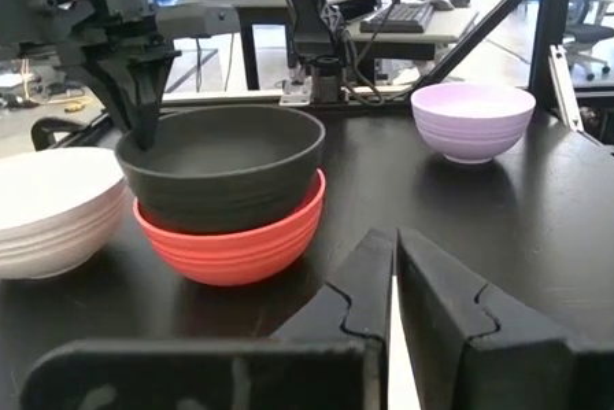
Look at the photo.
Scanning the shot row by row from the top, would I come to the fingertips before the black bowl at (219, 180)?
no
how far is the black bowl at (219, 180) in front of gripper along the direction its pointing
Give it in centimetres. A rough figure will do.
16 cm
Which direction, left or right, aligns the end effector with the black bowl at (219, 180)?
left
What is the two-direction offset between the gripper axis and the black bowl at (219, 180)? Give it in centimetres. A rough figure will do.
9 cm to the left, 4 cm down
